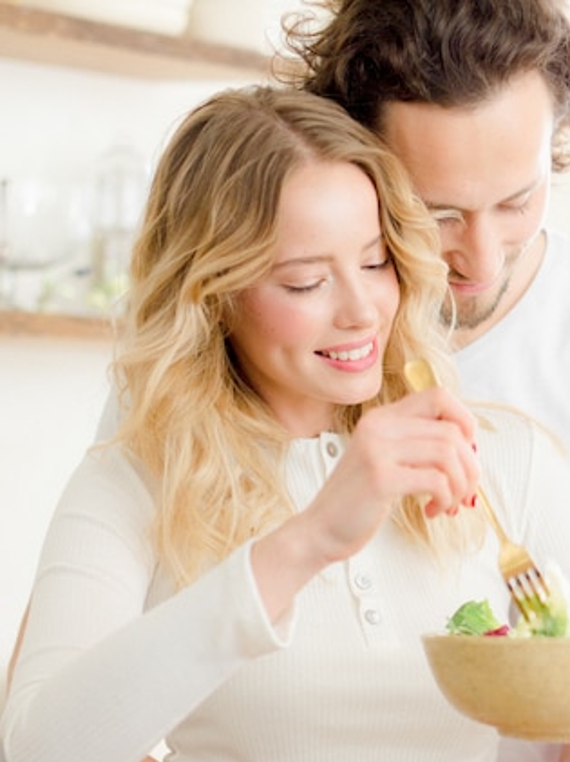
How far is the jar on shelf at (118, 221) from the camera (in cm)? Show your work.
Edge pixels: (124, 146), (107, 316)
Physical span ≈ 24.8 cm
Apparent span = √((124 − 107)² + (316 − 146)²) = 171 px
Focal length ≈ 2830 px
Depth = focal length × physical span ÷ apparent span = 2830 × 24.8 ÷ 171 = 410.4 cm
